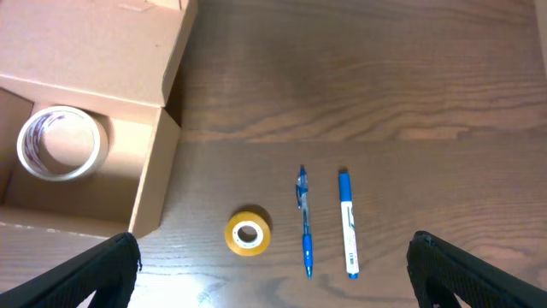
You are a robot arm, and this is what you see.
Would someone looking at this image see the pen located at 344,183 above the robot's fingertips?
yes
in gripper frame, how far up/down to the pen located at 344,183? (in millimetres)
124 down
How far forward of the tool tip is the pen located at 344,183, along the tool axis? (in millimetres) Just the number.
255
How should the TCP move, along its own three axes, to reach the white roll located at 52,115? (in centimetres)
26.8 left, 2.6 down and 25.0 forward
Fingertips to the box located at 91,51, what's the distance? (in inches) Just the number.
11.7
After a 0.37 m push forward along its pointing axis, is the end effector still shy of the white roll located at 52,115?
no
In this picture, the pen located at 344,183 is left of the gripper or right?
right
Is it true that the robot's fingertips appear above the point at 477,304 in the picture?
yes
